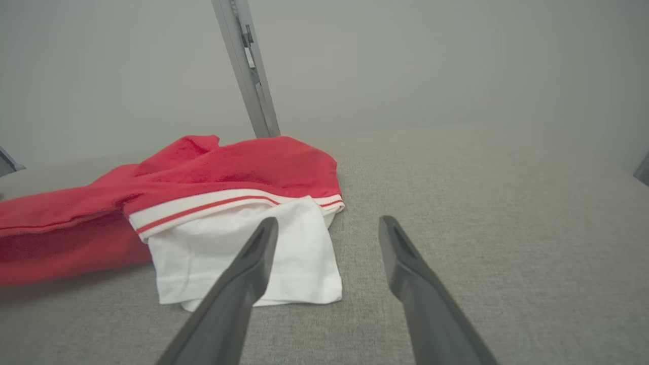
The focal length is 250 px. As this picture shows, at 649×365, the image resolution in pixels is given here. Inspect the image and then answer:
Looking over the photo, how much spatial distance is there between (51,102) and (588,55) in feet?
4.406

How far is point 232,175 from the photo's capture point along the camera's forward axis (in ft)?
0.656

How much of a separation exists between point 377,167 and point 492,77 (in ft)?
1.446

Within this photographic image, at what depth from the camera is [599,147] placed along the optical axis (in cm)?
27.4

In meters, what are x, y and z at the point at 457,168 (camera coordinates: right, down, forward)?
(0.143, -0.015, 0.266)

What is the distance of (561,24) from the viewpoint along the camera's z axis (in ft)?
1.468

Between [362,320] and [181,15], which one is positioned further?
[181,15]

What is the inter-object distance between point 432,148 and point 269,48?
17.37 inches

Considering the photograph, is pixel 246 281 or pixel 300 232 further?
pixel 300 232

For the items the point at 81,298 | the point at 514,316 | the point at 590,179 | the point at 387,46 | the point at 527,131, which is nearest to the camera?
the point at 514,316

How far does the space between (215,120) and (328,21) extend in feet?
1.256

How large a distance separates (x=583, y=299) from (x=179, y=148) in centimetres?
31.2

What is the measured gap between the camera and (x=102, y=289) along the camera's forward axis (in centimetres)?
18.5

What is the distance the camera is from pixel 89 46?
589 millimetres

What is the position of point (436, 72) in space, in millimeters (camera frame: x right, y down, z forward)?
(247, -238, 538)

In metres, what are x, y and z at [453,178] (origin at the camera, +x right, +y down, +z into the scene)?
(0.132, -0.004, 0.252)

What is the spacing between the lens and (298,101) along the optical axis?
622 mm

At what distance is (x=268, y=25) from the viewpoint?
20.94 inches

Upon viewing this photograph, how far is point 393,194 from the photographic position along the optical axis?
0.239 metres

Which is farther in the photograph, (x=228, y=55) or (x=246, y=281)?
(x=228, y=55)

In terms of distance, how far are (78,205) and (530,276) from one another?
30.1 centimetres

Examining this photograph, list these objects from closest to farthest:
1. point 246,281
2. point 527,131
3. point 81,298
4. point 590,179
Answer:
point 246,281 → point 81,298 → point 590,179 → point 527,131

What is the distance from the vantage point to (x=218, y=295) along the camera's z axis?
69 mm
